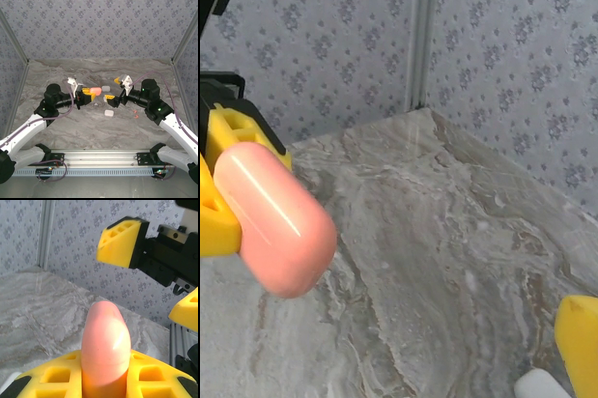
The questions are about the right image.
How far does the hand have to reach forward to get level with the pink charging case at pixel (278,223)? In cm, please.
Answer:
about 4.1 centimeters
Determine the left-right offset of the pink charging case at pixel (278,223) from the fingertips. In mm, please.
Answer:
left: 32 millimeters
